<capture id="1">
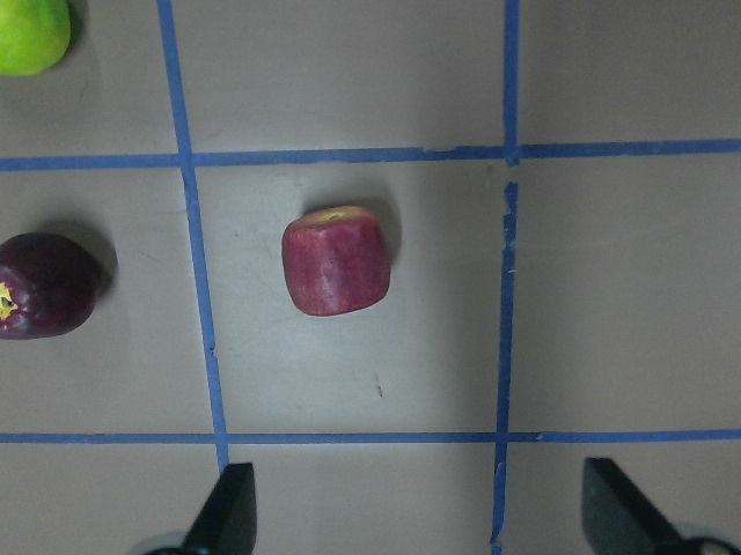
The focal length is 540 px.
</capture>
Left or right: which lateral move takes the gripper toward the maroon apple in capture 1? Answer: left
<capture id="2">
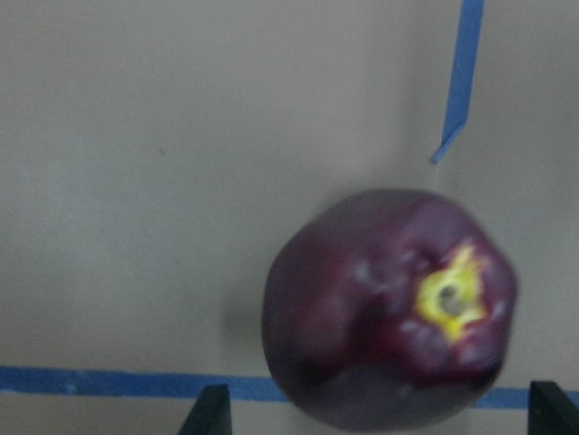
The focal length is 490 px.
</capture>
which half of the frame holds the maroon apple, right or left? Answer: right
